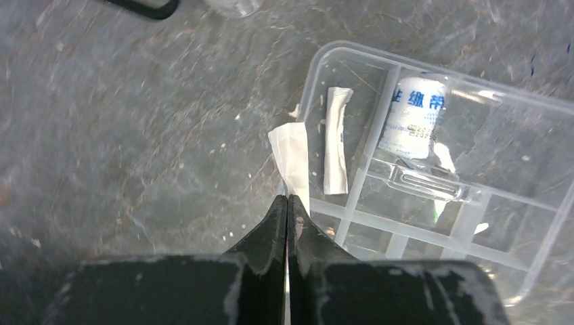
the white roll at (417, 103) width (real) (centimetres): 3.1
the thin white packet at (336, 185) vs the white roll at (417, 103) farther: thin white packet
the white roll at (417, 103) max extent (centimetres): 5.4
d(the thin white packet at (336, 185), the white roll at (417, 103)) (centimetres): 8.6
